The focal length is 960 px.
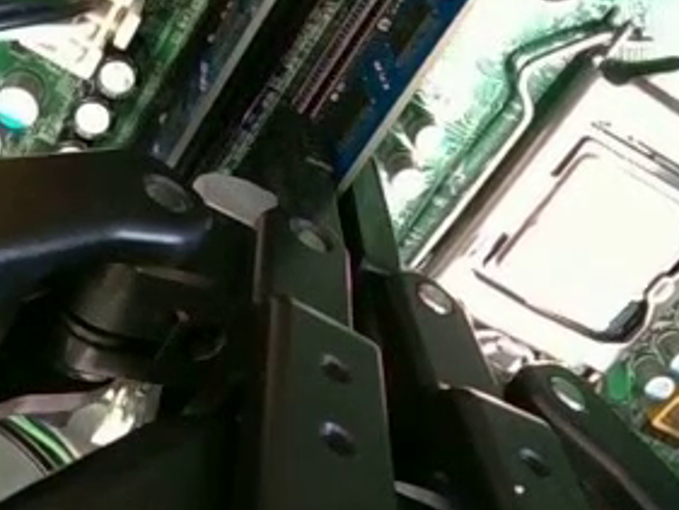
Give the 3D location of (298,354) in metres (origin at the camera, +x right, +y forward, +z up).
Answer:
(-0.004, 0.097, -0.010)

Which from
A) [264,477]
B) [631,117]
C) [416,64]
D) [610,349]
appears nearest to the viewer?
[264,477]

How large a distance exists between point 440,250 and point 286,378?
0.099 metres

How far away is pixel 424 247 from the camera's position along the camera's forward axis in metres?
0.187

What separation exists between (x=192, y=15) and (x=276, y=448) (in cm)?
9.6

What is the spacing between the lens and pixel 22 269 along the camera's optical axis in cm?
9.4

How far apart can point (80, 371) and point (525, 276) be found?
4.09 inches

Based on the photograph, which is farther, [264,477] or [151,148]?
[151,148]

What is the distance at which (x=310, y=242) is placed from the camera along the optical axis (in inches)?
5.13

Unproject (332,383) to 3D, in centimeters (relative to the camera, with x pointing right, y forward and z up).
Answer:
(-0.1, 9.6, -1.3)

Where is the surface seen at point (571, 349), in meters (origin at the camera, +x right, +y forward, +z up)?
(0.047, 0.200, -0.019)

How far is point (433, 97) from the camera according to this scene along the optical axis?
0.568 ft

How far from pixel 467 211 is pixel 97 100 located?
0.235 ft

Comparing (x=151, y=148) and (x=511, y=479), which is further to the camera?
(x=151, y=148)

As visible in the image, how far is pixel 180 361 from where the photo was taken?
11.2 centimetres

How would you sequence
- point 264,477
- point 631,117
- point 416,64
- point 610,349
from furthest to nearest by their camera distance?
point 610,349
point 631,117
point 416,64
point 264,477

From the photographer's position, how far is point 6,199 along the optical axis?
9.7cm

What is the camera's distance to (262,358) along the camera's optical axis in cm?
9.6

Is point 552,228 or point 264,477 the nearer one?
point 264,477

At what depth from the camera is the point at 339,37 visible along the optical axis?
159mm

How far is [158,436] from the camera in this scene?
8.8 centimetres

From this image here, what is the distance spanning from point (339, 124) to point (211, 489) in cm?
8.6

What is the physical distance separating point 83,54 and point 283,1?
35mm
